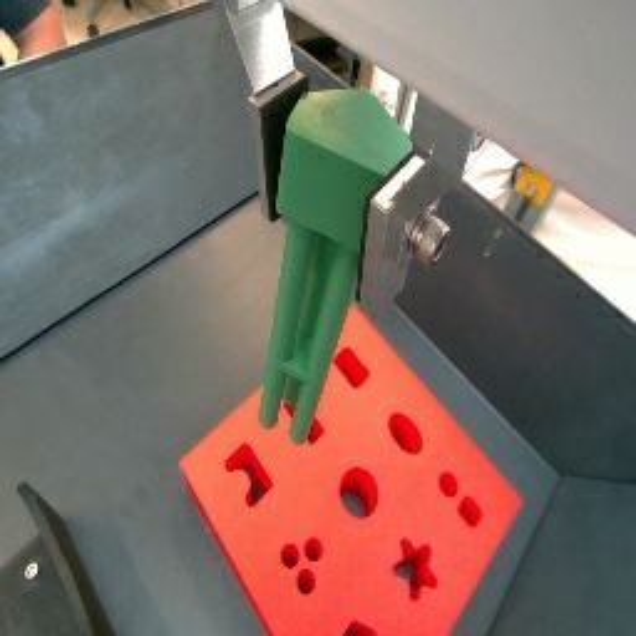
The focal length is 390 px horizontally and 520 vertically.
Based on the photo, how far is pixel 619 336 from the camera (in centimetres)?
36.2

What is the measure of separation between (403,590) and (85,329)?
0.408m

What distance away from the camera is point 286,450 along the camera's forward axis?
0.366 meters

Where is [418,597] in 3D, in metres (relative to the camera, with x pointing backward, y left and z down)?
(-0.321, -0.090, 0.175)

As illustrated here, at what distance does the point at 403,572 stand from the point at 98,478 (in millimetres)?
307

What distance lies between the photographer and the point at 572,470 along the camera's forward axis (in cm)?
42.4

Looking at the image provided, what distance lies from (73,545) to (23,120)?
13.97 inches

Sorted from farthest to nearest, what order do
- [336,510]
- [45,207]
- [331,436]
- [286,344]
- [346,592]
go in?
1. [45,207]
2. [331,436]
3. [336,510]
4. [346,592]
5. [286,344]

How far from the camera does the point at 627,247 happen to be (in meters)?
0.459

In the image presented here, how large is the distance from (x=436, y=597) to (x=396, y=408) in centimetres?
13.2

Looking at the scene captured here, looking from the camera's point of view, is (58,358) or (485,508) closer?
(485,508)

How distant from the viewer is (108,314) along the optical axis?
47.5 cm

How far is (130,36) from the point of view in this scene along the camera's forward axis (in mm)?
499

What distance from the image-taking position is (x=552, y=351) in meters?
0.406

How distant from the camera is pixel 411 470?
0.370m

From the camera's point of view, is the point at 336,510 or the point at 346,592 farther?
the point at 336,510

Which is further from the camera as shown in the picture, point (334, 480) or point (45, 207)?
point (45, 207)

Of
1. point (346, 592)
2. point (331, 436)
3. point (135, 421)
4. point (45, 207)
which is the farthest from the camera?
point (45, 207)

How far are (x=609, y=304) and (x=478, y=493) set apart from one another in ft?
0.604

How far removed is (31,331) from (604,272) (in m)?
0.668

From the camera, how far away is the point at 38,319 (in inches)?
17.59

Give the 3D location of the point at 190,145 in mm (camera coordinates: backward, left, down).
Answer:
(-541, 169, -181)

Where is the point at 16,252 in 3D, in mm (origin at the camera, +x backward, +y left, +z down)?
(-435, 334, -56)
